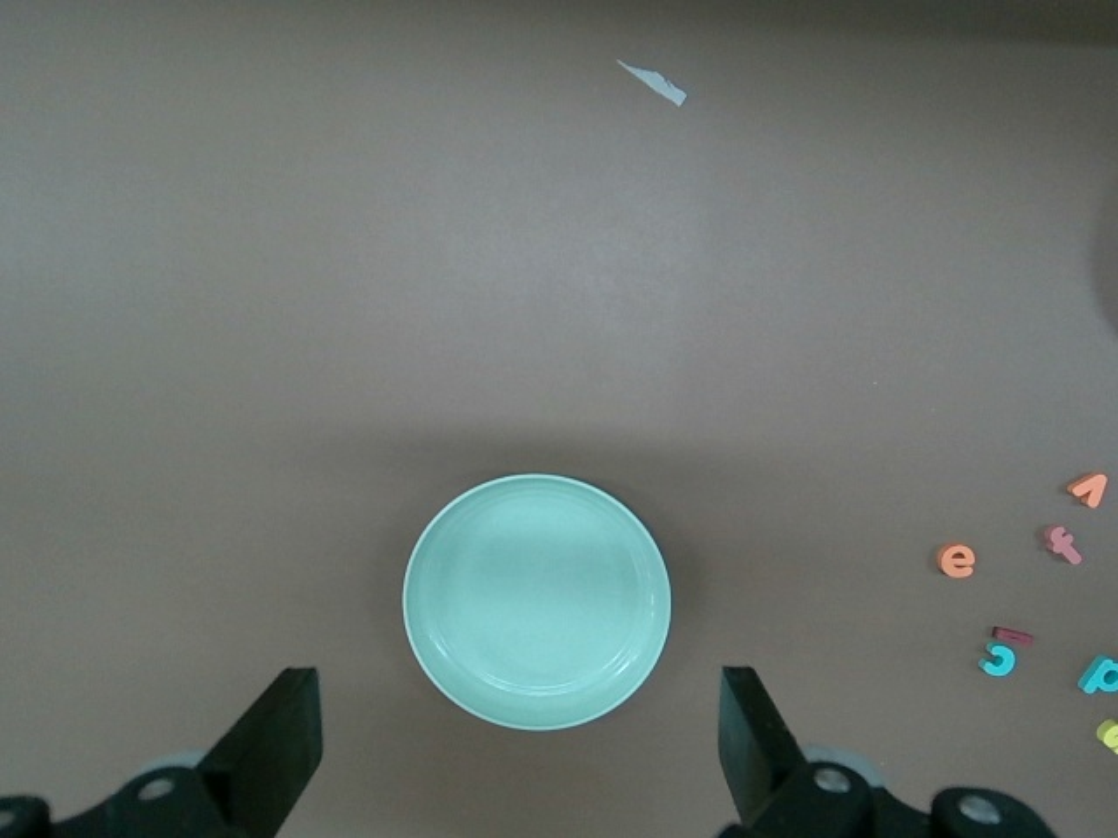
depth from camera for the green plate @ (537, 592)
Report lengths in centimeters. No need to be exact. about 52cm
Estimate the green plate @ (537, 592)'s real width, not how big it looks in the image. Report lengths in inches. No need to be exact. about 8in
